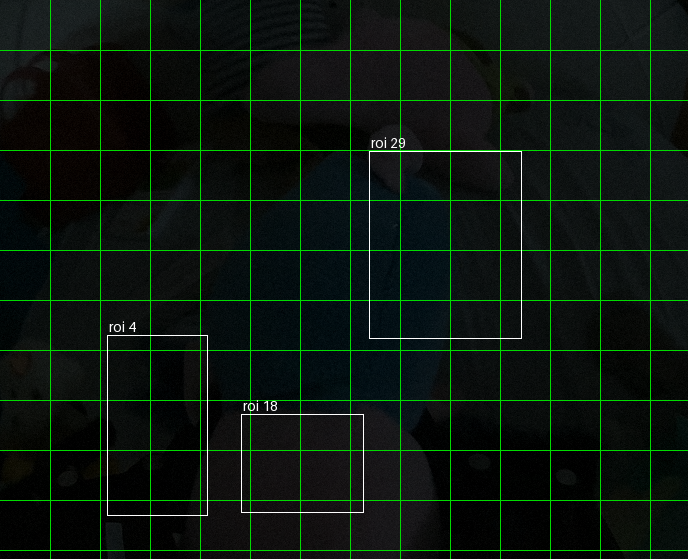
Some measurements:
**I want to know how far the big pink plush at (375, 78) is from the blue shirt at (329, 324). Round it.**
About 20 centimetres.

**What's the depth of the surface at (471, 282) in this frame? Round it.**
About 20 centimetres.

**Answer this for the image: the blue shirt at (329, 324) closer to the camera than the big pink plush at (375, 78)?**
Yep.

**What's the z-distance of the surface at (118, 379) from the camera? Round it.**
About 21 centimetres.

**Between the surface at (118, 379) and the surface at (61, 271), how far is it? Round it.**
About 28 centimetres.

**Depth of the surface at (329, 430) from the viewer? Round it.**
About 7 centimetres.

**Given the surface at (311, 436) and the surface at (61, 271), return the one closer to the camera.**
The surface at (311, 436).

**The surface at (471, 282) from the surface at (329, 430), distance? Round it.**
About 16 centimetres.

